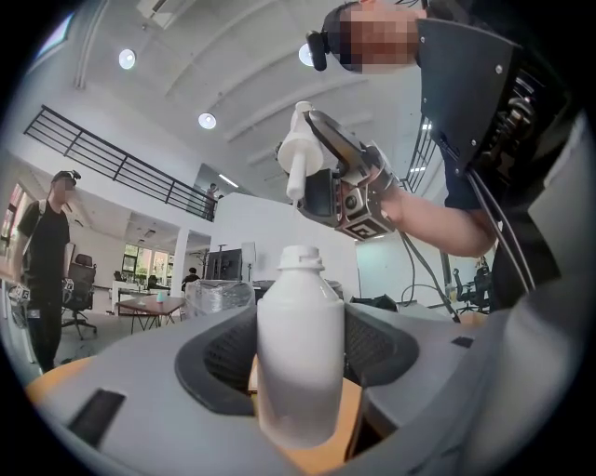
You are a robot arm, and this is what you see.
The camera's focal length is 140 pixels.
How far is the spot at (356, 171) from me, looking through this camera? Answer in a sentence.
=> The spot at (356, 171) sits about 0.6ft away.
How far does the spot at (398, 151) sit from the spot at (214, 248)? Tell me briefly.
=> roughly 32.0ft
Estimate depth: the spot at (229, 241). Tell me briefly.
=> Approximately 15.2ft.
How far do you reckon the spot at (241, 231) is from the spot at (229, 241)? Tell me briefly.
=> About 2.1ft.
